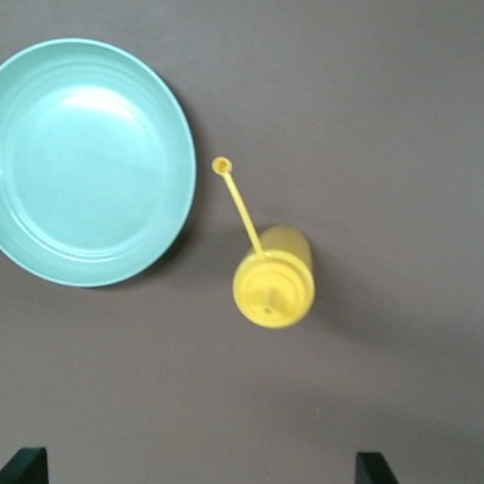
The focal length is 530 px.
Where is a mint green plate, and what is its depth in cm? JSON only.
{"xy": [79, 151], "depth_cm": 44.5}
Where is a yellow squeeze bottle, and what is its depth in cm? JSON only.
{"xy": [274, 286], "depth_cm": 29.8}
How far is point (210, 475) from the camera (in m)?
0.495
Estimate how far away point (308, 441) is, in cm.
47.6
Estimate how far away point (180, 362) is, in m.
0.476
